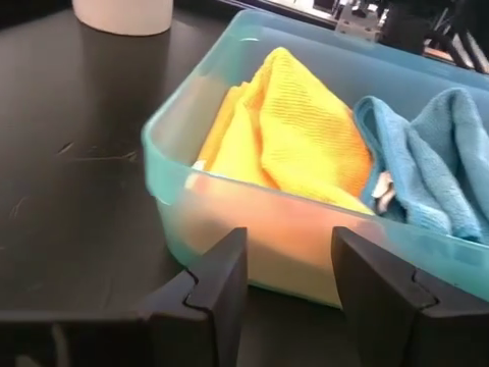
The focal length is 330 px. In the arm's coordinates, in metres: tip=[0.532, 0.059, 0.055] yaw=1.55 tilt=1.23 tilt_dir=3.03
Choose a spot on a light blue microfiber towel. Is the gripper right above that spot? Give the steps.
Light blue microfiber towel: pixel (454, 197)
Spot straight below the gripper: (257, 323)
Gap right in the picture: about 0.088 m
Gap up in the picture: about 0.048 m
Picture right, in the arm's axes = (cos(yaw), sin(yaw)) = (cos(1.55), sin(1.55)) = (0.021, 1.000)
Picture up, in the arm's axes = (-sin(yaw), cos(yaw)) = (-1.000, 0.021)
Move = gap right * picture right + gap up * picture up = 0.088 * (0.021, 1.000) + 0.048 * (-1.000, 0.021) = (-0.046, 0.089) m
Goal = tip + move = (0.532, 0.059) + (-0.046, 0.089) = (0.486, 0.148) m
Distance to move = sqrt((-0.046)^2 + 0.089^2) = 0.100 m
Lined up (within 0.02 m)? 0.100 >= 0.02, so no
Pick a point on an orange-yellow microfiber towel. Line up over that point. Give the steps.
Orange-yellow microfiber towel: pixel (284, 144)
Spot straight below the gripper: (257, 323)
Gap right in the picture: about 0.005 m
Gap up in the picture: about 0.079 m
Picture right, in the arm's axes = (cos(yaw), sin(yaw)) = (cos(1.55), sin(1.55)) = (0.021, 1.000)
Picture up, in the arm's axes = (-sin(yaw), cos(yaw)) = (-1.000, 0.021)
Move = gap right * picture right + gap up * picture up = 0.005 * (0.021, 1.000) + 0.079 * (-1.000, 0.021) = (-0.079, 0.007) m
Goal = tip + move = (0.532, 0.059) + (-0.079, 0.007) = (0.453, 0.066) m
Distance to move = sqrt((-0.079)^2 + 0.007^2) = 0.079 m
Lined up already (within 0.02 m)? 0.079 >= 0.02, so no
